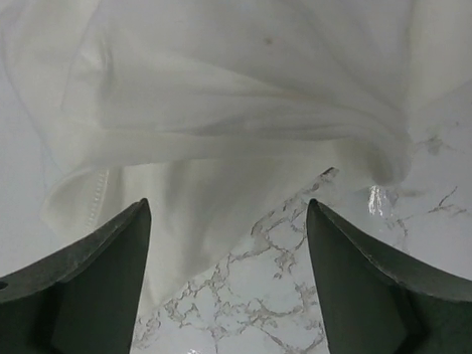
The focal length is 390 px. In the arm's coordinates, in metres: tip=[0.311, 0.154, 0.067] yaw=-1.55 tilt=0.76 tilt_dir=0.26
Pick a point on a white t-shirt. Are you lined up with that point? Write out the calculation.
White t-shirt: at (245, 47)
Where the gripper would land if lowered straight down: (243, 194)
Gap right in the picture ≈ 0.008 m
Gap up in the picture ≈ 0.060 m
Picture right, in the arm's axes = (cos(yaw), sin(yaw)) = (cos(-1.55), sin(-1.55)) = (0.021, -1.000)
Picture up, in the arm's axes = (-sin(yaw), cos(yaw)) = (1.000, 0.021)
Move = gap right * picture right + gap up * picture up = 0.008 * (0.021, -1.000) + 0.060 * (1.000, 0.021) = (0.060, -0.007) m
New position = tip + move = (0.311, 0.154) + (0.060, -0.007) = (0.371, 0.147) m
Distance to move = sqrt(0.060^2 + (-0.007)^2) = 0.060 m
Lined up (within 0.02 m)? 0.060 >= 0.02, so no
